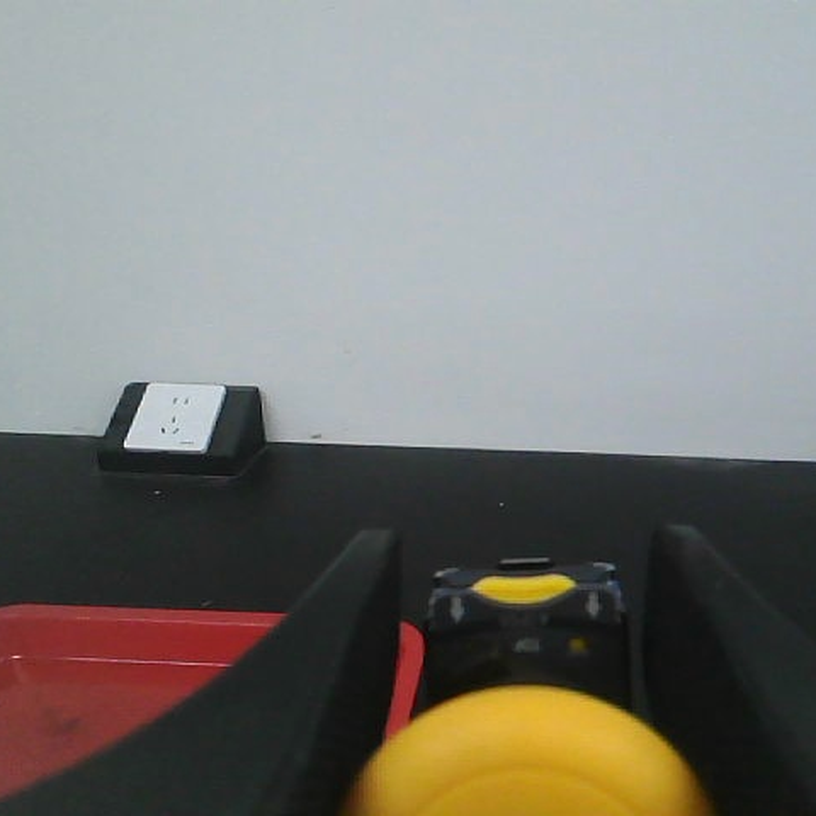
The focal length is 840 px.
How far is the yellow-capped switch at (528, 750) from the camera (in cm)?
9.1
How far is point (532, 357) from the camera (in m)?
0.920
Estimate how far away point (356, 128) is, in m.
0.823
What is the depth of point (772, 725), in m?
0.072
